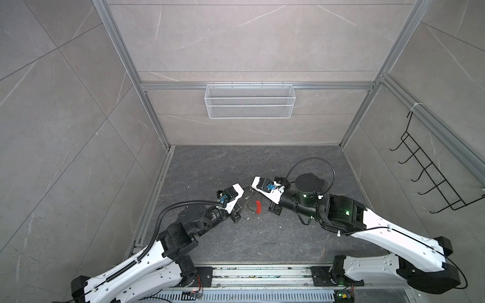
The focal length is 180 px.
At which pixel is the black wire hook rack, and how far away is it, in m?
(427, 167), 0.689 m
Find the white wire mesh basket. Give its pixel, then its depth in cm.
(231, 105), 94.8 cm
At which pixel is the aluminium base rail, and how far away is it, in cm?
(263, 281), 74.5 cm
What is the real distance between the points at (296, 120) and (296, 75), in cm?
28.5
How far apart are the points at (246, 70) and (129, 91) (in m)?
0.57
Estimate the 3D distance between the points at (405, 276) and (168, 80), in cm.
115.5
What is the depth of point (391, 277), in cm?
50.7
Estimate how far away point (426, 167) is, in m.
0.69
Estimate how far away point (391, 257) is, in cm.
51.5
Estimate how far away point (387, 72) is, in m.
0.87
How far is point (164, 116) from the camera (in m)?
1.10
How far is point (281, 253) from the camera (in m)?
0.81
